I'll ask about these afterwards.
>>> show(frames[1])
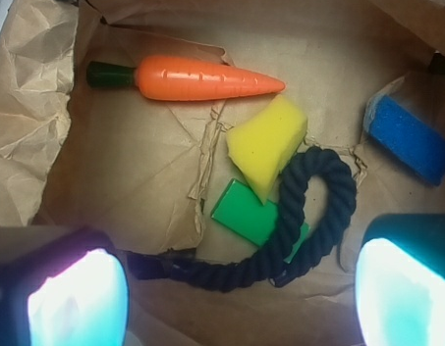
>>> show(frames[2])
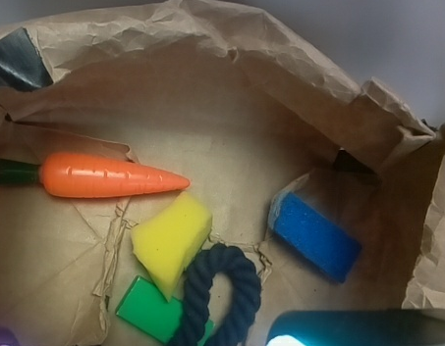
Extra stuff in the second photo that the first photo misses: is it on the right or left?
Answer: right
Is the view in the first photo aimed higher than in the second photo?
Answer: no
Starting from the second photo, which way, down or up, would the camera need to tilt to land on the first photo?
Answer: down
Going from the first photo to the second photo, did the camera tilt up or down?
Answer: up
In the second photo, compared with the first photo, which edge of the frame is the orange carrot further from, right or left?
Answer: right
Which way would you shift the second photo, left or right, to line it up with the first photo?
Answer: right
